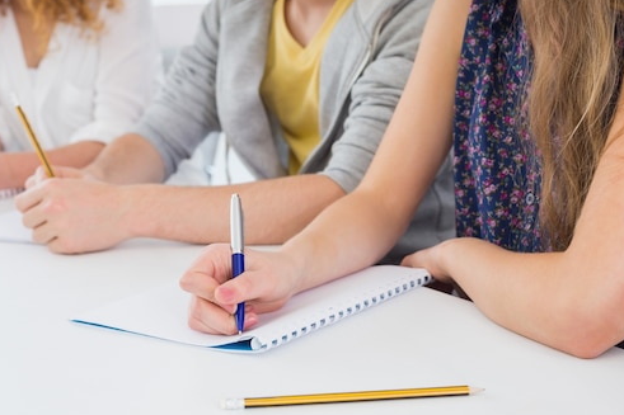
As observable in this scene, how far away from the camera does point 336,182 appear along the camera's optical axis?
4.77 ft

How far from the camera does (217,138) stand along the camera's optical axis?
96.1 inches

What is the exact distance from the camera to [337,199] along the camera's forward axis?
54.8 inches

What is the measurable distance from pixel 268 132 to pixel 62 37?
0.55m

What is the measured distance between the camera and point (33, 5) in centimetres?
204

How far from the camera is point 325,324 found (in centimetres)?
104

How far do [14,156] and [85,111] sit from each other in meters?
0.40

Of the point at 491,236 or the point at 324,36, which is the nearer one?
the point at 491,236

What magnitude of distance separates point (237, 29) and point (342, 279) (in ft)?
2.47

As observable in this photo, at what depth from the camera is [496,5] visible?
1.29m

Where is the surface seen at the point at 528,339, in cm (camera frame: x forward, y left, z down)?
(100, -21, 13)

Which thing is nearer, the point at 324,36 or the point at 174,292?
the point at 174,292

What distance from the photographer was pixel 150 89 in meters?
2.11

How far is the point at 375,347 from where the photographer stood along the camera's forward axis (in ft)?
3.22

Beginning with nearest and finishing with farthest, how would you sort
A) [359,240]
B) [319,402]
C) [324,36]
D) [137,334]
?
[319,402] → [137,334] → [359,240] → [324,36]

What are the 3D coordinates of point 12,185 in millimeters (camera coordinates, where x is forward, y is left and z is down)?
(1686, 492, -35)

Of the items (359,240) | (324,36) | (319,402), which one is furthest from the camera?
(324,36)

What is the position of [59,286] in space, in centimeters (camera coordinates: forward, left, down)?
(120, 30, 9)

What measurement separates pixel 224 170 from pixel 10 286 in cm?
119

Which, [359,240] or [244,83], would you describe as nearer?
[359,240]

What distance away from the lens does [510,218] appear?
1.29m

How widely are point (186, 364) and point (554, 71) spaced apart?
1.58 feet

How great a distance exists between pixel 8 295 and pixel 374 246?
0.43 metres
